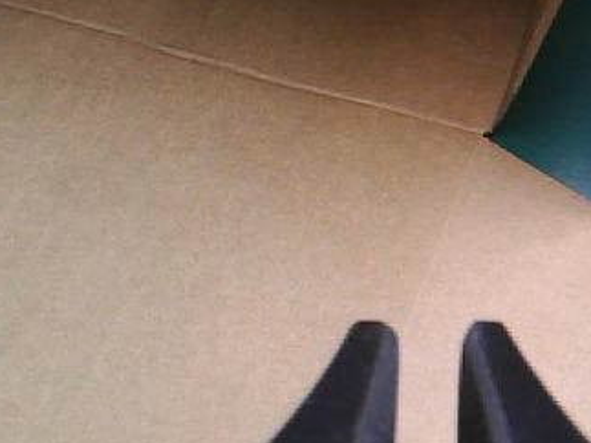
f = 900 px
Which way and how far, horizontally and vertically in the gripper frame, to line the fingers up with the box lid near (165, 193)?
Left by 0.098 metres, then down by 0.066 metres.

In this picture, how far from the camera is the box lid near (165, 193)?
0.348 metres.

